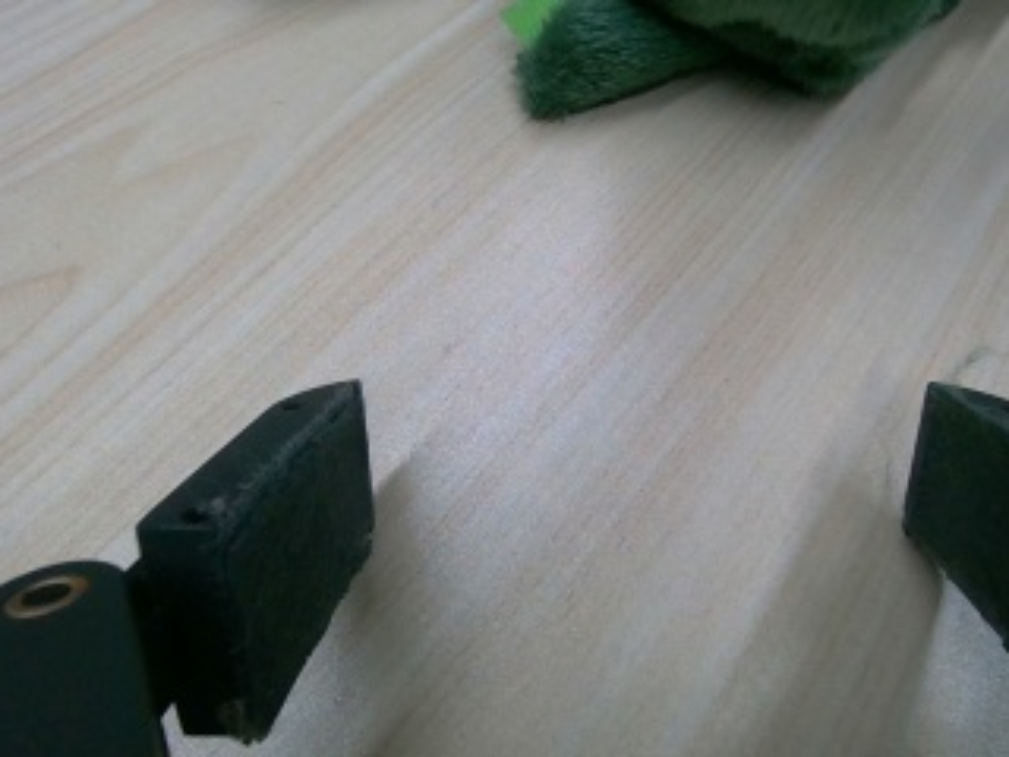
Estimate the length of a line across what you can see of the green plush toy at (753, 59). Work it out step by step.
Physical size ≈ 7.6 cm
Edge pixels: (521, 59), (884, 59)
Size in the image = 884 − 521 = 363 px
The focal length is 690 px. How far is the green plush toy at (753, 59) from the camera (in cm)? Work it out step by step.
Distance = focal length × physical size / size in the image = 690 × 7.6 / 363 = 14.4 cm
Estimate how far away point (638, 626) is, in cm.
9.6
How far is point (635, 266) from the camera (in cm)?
12.6
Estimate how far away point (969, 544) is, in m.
0.079
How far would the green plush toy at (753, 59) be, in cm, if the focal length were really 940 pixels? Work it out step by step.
Distance = focal length × physical size / size in the image = 940 × 7.6 / 363 = 19.7 cm
